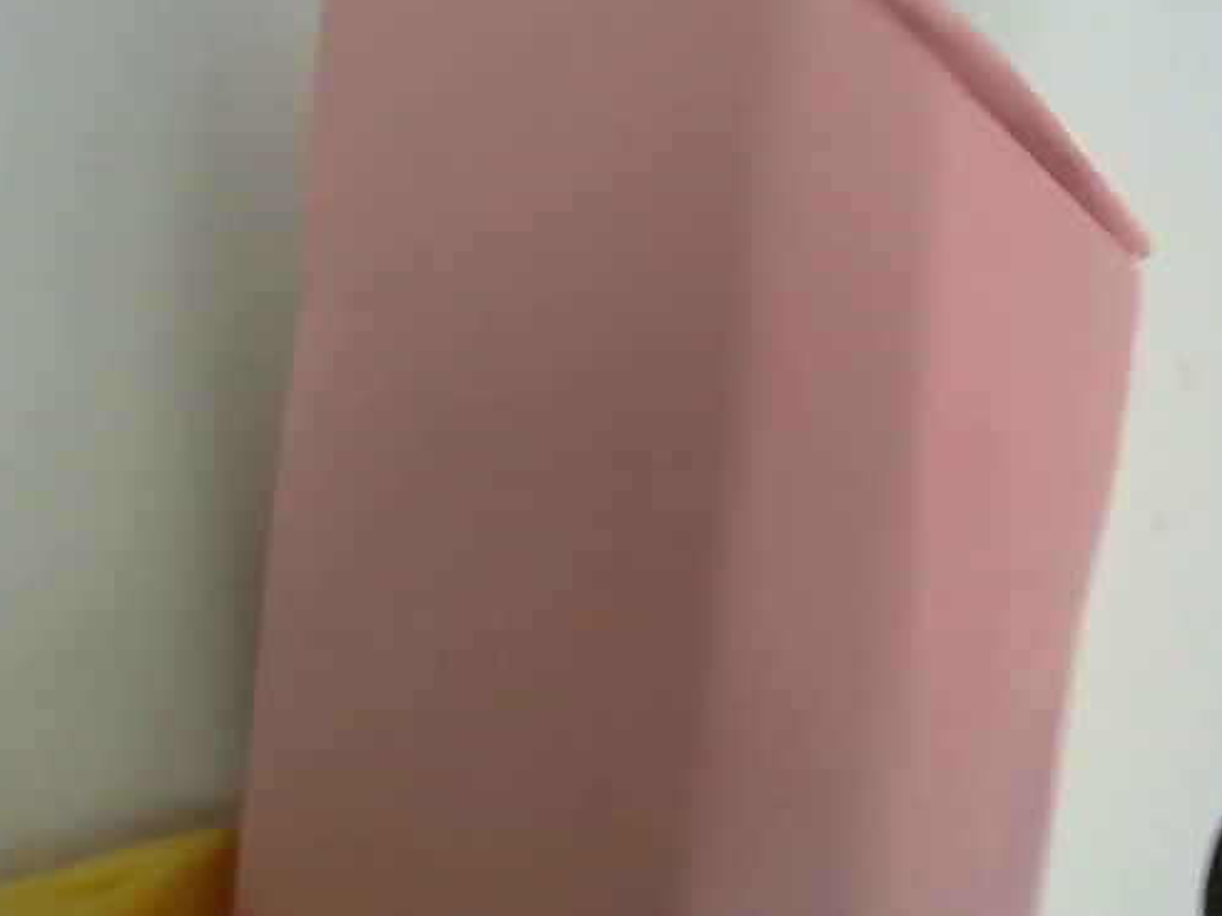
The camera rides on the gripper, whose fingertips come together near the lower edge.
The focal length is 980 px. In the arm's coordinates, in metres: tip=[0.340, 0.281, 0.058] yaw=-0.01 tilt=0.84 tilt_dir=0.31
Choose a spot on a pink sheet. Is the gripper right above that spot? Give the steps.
Pink sheet: pixel (678, 197)
Spot straight below the gripper: (515, 752)
Error right in the picture ≈ -0.011 m, after correcting for the viewing angle (in raw pixels, the point is right of the landing spot)
Error up in the picture ≈ 0.062 m
Picture right, in the arm's axes = (cos(yaw), sin(yaw)) = (cos(-0.01), sin(-0.01)) = (1.000, -0.010)
Picture up, in the arm's axes = (-sin(yaw), cos(yaw)) = (0.010, 1.000)
Move = error right × picture right + error up × picture up = -0.011 × (1.000, -0.010) + 0.062 × (0.010, 1.000) = (-0.010, 0.062) m
Goal = tip + move = (0.340, 0.281) + (-0.010, 0.062) = (0.330, 0.343) m
Distance to move = √((-0.010)² + 0.062²) = 0.063 m
Lined up (within 0.02 m)? 0.063 ≥ 0.02, so no
